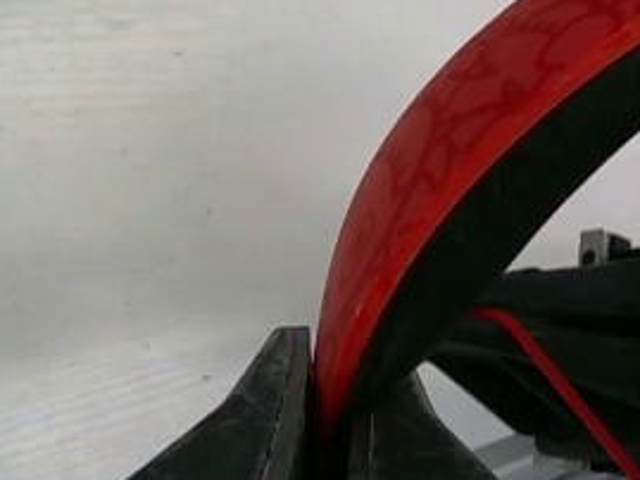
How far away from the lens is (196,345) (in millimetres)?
374

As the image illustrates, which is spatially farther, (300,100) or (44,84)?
(300,100)

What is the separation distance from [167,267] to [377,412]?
27.0 centimetres

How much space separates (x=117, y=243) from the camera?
0.357 m

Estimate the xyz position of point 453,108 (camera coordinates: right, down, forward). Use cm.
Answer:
(1.5, -1.5, 10.4)

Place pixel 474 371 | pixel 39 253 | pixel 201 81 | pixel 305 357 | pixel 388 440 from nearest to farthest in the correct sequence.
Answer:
1. pixel 388 440
2. pixel 305 357
3. pixel 474 371
4. pixel 39 253
5. pixel 201 81

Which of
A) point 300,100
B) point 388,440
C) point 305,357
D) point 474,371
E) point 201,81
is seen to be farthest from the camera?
point 300,100

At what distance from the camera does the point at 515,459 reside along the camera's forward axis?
1.522 ft

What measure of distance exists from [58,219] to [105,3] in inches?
3.26

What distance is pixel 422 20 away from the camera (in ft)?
1.421

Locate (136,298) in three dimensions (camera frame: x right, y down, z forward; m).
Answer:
(-0.069, 0.022, 0.362)

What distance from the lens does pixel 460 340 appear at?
9.98 inches

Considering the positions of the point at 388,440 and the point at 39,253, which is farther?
the point at 39,253

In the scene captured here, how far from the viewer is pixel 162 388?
14.48 inches

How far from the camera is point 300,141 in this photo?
1.311ft

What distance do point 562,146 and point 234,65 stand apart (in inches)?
11.67

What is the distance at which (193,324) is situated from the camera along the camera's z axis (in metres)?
0.374

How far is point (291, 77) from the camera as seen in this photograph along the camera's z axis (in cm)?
39.6

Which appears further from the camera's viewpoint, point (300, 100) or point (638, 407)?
point (300, 100)

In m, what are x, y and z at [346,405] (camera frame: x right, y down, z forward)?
(0.003, 0.019, 0.109)

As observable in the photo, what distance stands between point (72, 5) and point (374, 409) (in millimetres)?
280

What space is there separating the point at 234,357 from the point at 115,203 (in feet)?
0.260

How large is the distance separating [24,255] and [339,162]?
139 mm
